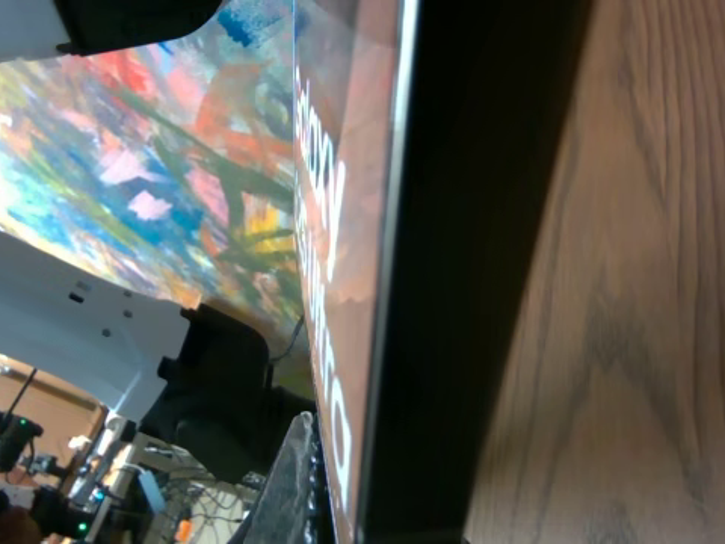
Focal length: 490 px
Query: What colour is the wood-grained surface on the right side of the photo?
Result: The wood-grained surface is brown.
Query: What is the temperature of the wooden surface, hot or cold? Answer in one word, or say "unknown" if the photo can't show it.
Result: Unknown
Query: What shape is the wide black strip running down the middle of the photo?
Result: Long and straight-edged
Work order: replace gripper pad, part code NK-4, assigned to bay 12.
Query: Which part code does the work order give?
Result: NK-4
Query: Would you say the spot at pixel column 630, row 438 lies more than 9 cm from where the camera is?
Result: Yep.
